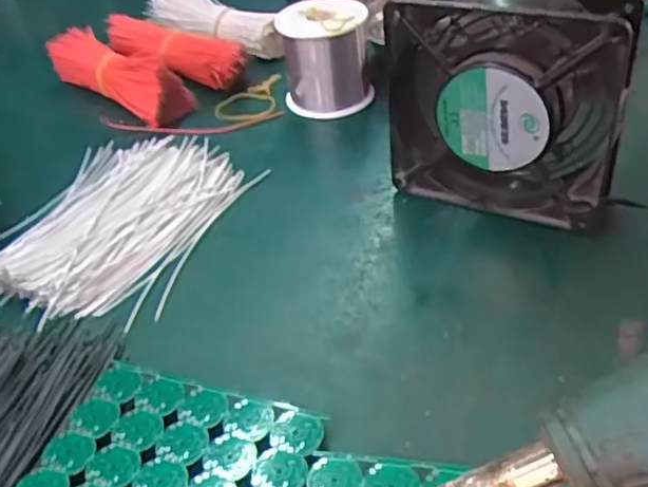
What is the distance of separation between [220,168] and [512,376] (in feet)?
0.771

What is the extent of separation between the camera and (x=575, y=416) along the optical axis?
16.8 cm

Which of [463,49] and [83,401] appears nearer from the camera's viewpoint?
[83,401]

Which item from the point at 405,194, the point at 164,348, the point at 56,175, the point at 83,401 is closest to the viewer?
the point at 83,401

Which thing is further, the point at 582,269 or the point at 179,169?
the point at 179,169

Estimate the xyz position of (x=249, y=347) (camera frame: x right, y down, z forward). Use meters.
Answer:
(-0.036, 0.050, 0.327)

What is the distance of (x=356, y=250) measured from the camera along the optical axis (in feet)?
1.232

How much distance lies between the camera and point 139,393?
29.9 centimetres

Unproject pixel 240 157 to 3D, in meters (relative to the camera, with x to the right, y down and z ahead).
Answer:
(-0.057, -0.059, 0.459)

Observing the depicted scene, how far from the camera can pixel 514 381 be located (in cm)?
29.6

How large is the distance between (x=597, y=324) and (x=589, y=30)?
136mm

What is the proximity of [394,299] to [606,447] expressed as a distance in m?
0.182

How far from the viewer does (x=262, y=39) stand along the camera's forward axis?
0.581m

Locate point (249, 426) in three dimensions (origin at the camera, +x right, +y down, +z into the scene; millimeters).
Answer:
(-31, 77, 283)

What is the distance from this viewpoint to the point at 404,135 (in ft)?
1.290

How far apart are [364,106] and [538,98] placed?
0.641 ft

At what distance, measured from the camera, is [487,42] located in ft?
1.144

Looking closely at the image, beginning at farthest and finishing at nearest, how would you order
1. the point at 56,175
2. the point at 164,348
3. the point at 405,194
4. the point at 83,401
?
the point at 56,175 > the point at 405,194 > the point at 164,348 > the point at 83,401

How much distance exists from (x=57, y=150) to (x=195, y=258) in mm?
177

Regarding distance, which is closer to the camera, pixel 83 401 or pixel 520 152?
pixel 83 401

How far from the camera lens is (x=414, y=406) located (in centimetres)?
29.0

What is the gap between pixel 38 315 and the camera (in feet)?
1.154

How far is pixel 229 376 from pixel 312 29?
26.6 cm
